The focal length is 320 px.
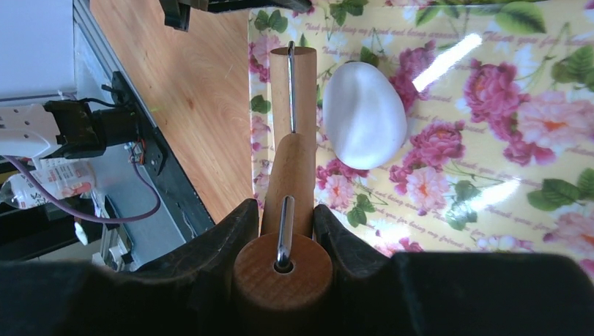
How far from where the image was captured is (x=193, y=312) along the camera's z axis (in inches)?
2.45

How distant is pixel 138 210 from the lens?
70.6 cm

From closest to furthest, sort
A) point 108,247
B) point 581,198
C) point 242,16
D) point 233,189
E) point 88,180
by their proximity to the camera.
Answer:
point 581,198 → point 242,16 → point 233,189 → point 88,180 → point 108,247

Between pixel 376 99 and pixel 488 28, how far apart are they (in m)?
0.073

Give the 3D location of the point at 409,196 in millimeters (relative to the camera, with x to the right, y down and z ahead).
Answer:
(84, 21, 234)

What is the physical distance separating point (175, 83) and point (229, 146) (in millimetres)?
135

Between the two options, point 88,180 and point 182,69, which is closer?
point 182,69

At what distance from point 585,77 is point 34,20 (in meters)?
0.846

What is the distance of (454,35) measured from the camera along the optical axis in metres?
0.185

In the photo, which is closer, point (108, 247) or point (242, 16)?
point (242, 16)

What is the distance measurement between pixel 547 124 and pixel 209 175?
378 millimetres

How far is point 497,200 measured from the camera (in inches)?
7.63

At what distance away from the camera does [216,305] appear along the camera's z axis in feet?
0.254

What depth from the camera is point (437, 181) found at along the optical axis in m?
0.216

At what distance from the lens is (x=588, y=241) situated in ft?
0.554

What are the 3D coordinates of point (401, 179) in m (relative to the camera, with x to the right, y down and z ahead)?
(0.078, 0.009, 0.235)

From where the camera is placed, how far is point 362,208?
26.7 centimetres

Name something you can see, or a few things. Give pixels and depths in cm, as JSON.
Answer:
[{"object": "dough", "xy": [364, 116], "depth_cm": 22.2}, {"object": "rolling pin", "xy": [292, 91], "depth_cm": 18.8}, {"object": "floral tray", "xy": [548, 105], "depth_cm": 16.4}]
